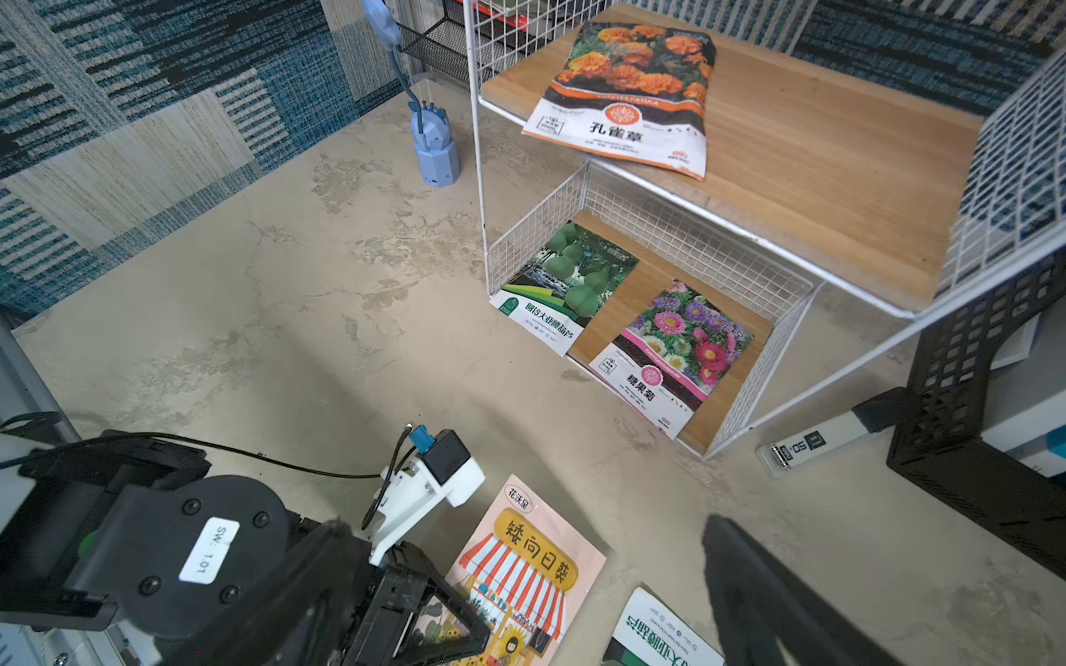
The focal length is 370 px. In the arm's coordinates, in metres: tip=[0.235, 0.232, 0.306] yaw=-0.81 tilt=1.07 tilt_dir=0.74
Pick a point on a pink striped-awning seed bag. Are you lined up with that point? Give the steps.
Pink striped-awning seed bag: at (518, 570)
Where the gripper would land if it went straight down: (516, 589)
Gap right in the picture ≈ 0.002 m
Gap up in the picture ≈ 0.013 m
Picture right, in the arm's axes = (cos(yaw), sin(yaw)) = (cos(-0.81), sin(-0.81)) = (0.689, -0.724)
Picture up, in the arm's axes = (-sin(yaw), cos(yaw)) = (0.724, 0.689)
Move = gap right · picture right + gap up · picture up = 0.002 · (0.689, -0.724) + 0.013 · (0.724, 0.689) = (0.011, 0.008) m
New position = tip + move = (0.235, 0.232) + (0.011, 0.008) = (0.246, 0.240) m
Distance to move = √(0.011² + 0.008²) = 0.014 m
Lined up (within 0.02 m)? 0.014 < 0.02, so yes
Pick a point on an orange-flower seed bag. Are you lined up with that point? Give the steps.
Orange-flower seed bag: at (629, 92)
Where the gripper would land if it went straight down: (516, 589)
Gap right in the picture ≈ 0.071 m
Gap up in the picture ≈ 0.269 m
Picture right, in the arm's axes = (cos(yaw), sin(yaw)) = (cos(-0.81), sin(-0.81)) = (0.689, -0.724)
Picture up, in the arm's axes = (-sin(yaw), cos(yaw)) = (0.724, 0.689)
Move = gap right · picture right + gap up · picture up = 0.071 · (0.689, -0.724) + 0.269 · (0.724, 0.689) = (0.244, 0.134) m
New position = tip + move = (0.235, 0.232) + (0.244, 0.134) = (0.479, 0.366) m
Distance to move = √(0.244² + 0.134²) = 0.278 m
Lined up (within 0.02 m)? 0.278 ≥ 0.02, so no
